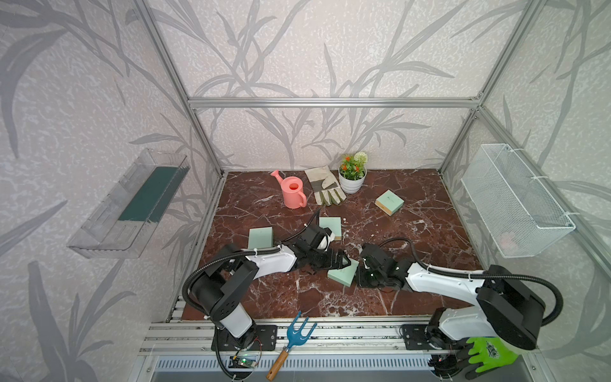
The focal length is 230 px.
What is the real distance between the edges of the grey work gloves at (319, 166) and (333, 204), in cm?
24.3
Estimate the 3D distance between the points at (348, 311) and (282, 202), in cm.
54.5
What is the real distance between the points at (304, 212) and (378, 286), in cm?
46.4
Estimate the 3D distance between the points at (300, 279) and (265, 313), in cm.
16.4
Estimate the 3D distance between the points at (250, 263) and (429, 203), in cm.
91.4
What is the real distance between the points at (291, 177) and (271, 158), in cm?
23.1
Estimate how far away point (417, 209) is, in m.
1.081
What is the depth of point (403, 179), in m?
1.206
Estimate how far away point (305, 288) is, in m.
0.853
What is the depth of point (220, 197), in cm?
113.9
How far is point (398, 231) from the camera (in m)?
1.004
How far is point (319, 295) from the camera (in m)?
0.842
